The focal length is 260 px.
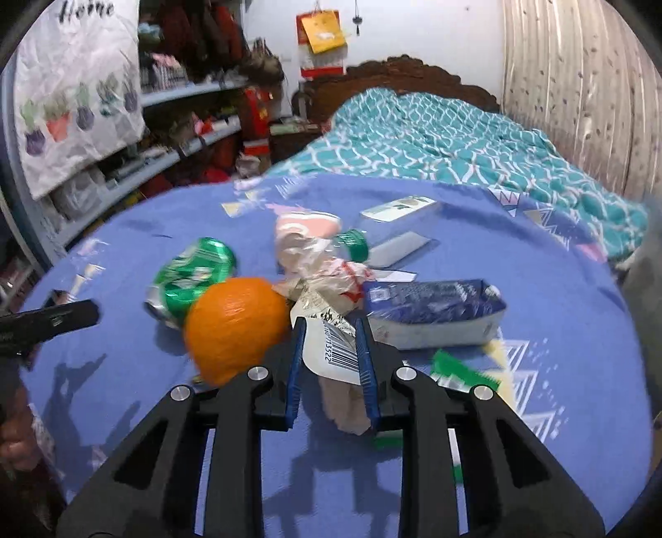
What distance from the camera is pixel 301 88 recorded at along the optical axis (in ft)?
5.96

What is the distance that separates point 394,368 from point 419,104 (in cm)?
202.9

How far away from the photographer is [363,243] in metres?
0.26

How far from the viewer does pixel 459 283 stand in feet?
0.66

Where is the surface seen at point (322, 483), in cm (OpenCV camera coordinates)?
(-0.6, 14.3, 12.3)

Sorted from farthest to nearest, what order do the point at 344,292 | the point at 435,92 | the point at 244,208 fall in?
the point at 435,92 > the point at 244,208 > the point at 344,292

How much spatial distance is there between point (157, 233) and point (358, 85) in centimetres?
205.1

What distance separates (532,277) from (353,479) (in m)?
0.32

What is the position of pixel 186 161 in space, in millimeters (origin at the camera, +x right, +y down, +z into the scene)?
(-878, -638, 1278)

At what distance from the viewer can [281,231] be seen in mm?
288

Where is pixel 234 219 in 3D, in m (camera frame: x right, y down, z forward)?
(-0.169, -0.082, 0.423)

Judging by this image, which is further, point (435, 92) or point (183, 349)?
point (435, 92)

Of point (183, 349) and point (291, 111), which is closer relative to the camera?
point (183, 349)

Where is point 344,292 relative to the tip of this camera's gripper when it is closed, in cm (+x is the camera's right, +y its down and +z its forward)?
(1.0, -1.6, 7.3)

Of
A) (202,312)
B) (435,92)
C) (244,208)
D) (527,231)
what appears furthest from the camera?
(435,92)

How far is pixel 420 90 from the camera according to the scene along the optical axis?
166.6cm

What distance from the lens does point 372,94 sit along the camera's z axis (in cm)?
160.8

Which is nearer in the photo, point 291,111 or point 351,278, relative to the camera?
point 351,278

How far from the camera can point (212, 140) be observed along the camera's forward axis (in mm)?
1427

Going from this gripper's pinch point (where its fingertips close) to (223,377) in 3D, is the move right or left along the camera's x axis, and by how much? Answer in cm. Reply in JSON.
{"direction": "left", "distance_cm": 7.5}

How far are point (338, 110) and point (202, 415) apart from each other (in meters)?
2.03

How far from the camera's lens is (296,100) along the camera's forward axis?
1.91m

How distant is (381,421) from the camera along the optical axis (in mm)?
63

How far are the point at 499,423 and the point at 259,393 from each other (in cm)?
7.3

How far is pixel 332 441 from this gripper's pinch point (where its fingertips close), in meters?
0.09

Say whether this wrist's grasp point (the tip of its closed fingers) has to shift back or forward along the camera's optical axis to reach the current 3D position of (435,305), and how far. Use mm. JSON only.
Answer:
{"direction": "forward", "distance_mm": 52}

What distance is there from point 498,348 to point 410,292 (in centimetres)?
11.2
